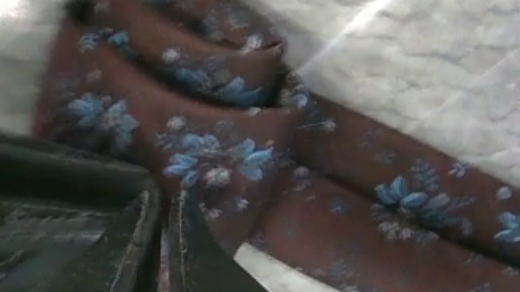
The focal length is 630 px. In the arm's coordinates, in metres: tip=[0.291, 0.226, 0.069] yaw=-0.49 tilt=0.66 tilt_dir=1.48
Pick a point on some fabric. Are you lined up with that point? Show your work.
Fabric: pixel (167, 81)
Where the gripper would land if lowered straight down: (219, 142)
Error right in the picture ~ -0.003 m
Error up in the picture ~ 0.028 m
Picture right, in the arm's axes = (cos(yaw), sin(yaw)) = (cos(-0.49), sin(-0.49)) = (0.882, -0.471)
Picture up, in the arm's axes = (-sin(yaw), cos(yaw)) = (0.471, 0.882)
Move = error right * picture right + error up * picture up = -0.003 * (0.882, -0.471) + 0.028 * (0.471, 0.882) = (0.011, 0.026) m
Target = tip + move = (0.291, 0.226) + (0.011, 0.026) = (0.302, 0.252) m
Length of the move = sqrt(0.011**2 + 0.026**2) = 0.028 m
Lined up (within 0.02 m)? 0.028 >= 0.02, so no
